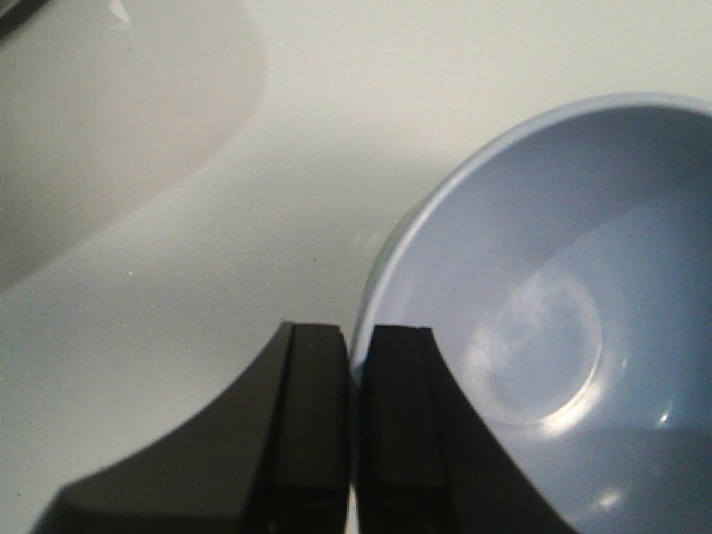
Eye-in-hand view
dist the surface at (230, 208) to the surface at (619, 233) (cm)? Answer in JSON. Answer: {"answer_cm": 16.8}
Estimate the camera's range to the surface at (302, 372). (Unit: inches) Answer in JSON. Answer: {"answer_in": 3.8}
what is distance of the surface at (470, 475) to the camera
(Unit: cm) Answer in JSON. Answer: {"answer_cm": 7.3}
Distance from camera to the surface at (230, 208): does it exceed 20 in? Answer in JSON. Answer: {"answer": false}
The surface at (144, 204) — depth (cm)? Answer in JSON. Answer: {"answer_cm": 25.8}
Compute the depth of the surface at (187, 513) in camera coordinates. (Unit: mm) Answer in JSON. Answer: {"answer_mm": 59}
